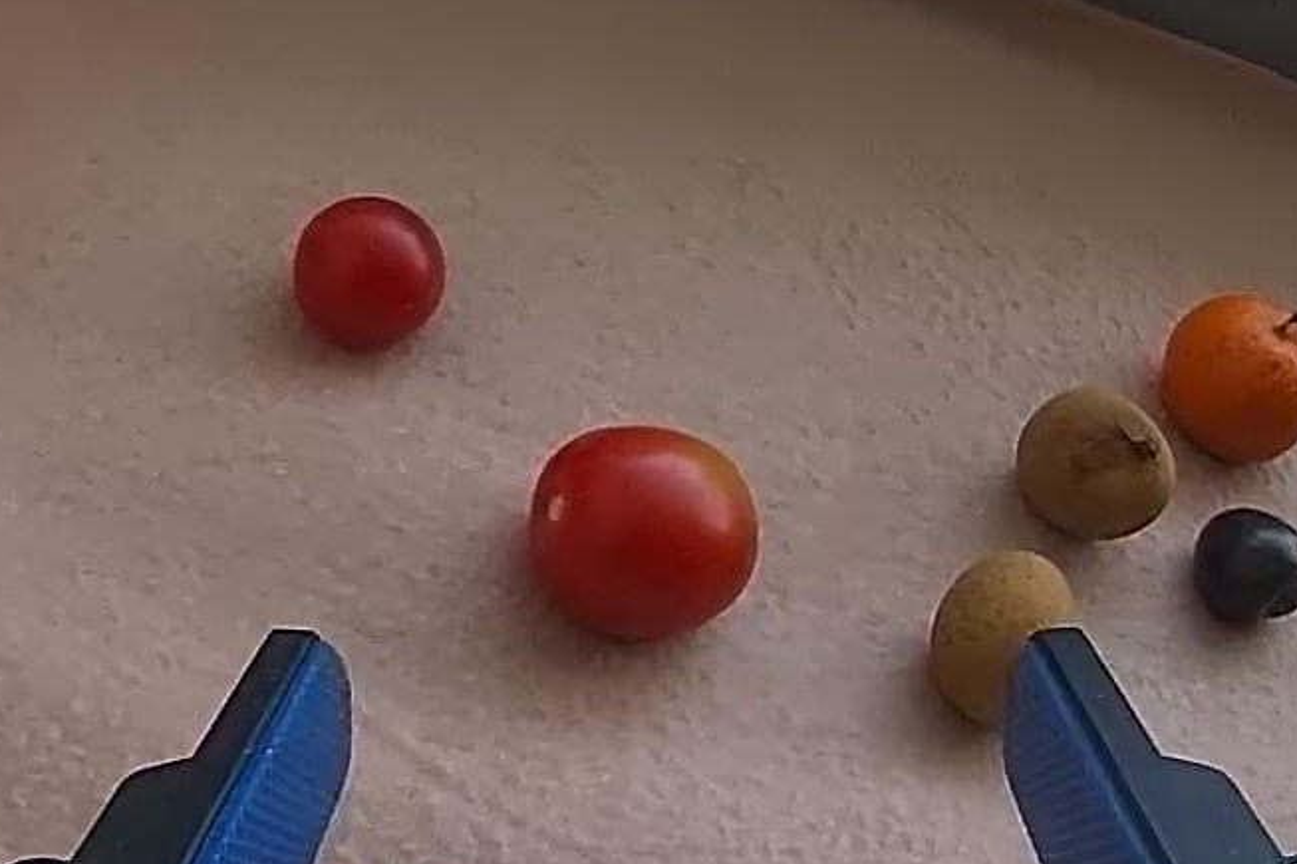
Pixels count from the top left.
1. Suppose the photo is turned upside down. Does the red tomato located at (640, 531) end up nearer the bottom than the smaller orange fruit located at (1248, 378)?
No
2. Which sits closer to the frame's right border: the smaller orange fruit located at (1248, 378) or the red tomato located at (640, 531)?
The smaller orange fruit
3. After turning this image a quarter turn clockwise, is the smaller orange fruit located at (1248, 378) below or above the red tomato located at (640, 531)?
Below
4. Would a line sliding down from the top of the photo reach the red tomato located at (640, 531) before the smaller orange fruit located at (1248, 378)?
No
